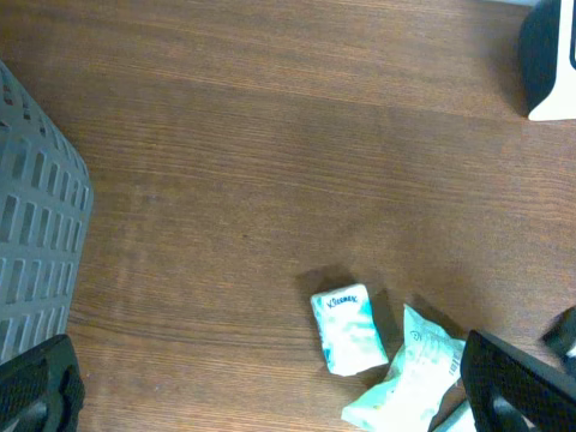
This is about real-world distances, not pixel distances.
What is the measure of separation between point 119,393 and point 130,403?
1.4cm

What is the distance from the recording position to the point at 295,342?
1.253 feet

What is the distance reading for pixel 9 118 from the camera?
0.710 ft

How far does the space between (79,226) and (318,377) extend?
27.1 cm

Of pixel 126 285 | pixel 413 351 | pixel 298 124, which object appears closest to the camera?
pixel 413 351

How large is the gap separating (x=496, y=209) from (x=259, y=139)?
10.35 inches

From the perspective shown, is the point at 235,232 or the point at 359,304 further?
the point at 235,232

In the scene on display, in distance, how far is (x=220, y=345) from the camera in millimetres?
376

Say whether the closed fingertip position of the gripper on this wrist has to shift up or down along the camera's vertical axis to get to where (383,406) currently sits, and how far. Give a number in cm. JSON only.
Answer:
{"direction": "down", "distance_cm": 13.5}

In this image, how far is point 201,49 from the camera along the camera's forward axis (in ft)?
1.41

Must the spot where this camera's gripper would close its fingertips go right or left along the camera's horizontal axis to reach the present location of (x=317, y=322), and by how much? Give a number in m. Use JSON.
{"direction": "right", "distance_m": 0.033}

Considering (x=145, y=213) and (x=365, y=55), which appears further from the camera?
(x=365, y=55)

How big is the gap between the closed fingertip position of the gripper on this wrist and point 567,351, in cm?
26.6

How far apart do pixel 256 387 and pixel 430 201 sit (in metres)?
0.26

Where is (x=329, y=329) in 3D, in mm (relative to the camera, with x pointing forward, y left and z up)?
(359, -38, -104)

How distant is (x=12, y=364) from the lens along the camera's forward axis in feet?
0.25

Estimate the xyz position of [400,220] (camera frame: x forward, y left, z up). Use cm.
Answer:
(41.2, -11.7, -0.4)

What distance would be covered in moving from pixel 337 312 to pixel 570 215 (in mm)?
281

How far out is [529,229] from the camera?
421mm

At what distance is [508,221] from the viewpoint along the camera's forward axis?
1.381 feet

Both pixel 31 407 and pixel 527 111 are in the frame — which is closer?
pixel 31 407

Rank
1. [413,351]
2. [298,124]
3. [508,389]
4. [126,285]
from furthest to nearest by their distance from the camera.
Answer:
1. [298,124]
2. [126,285]
3. [413,351]
4. [508,389]

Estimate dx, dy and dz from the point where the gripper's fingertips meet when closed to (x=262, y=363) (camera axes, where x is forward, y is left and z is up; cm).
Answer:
(28.1, 2.1, -10.9)

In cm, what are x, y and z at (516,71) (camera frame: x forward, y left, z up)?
(45.3, -26.2, 16.6)

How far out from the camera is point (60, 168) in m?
0.29

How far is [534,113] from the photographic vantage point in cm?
43.1

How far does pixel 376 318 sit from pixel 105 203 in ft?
0.98
